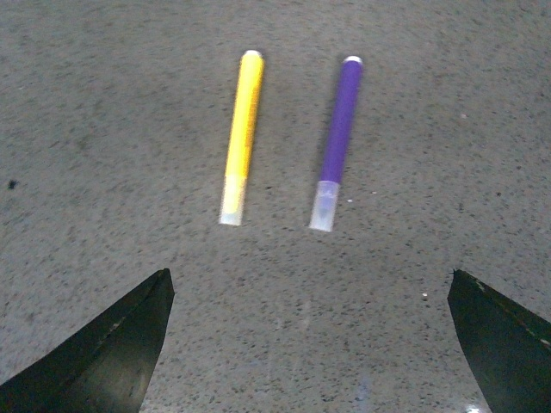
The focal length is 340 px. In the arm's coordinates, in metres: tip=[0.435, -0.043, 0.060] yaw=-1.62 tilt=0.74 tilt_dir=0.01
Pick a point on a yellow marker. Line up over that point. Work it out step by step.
Yellow marker: pixel (250, 82)
Spot straight below the gripper: (295, 286)
Gap right in the image ≈ -0.033 m
Gap up in the image ≈ 0.146 m
Image right, in the arm's axes = (cos(yaw), sin(yaw)) = (cos(-1.62), sin(-1.62)) = (-0.049, -0.999)
Image up, in the arm's axes = (-sin(yaw), cos(yaw)) = (0.999, -0.049)
Move = gap right · image right + gap up · image up = -0.033 · (-0.049, -0.999) + 0.146 · (0.999, -0.049) = (0.147, 0.026) m
Goal = tip + move = (0.435, -0.043) + (0.147, 0.026) = (0.582, -0.017) m
Distance to move = √(0.147² + 0.026²) = 0.149 m
Lined up before moving (within 0.02 m)? 0.149 ≥ 0.02, so no
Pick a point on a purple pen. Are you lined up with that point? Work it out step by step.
Purple pen: pixel (350, 72)
Spot straight below the gripper: (295, 286)
Gap right in the image ≈ 0.040 m
Gap up in the image ≈ 0.152 m
Image right, in the arm's axes = (cos(yaw), sin(yaw)) = (cos(-1.62), sin(-1.62)) = (-0.049, -0.999)
Image up, in the arm's axes = (-sin(yaw), cos(yaw)) = (0.999, -0.049)
Move = gap right · image right + gap up · image up = 0.040 · (-0.049, -0.999) + 0.152 · (0.999, -0.049) = (0.150, -0.047) m
Goal = tip + move = (0.435, -0.043) + (0.150, -0.047) = (0.585, -0.090) m
Distance to move = √(0.150² + (-0.047)²) = 0.157 m
Lined up (within 0.02 m)? 0.157 ≥ 0.02, so no
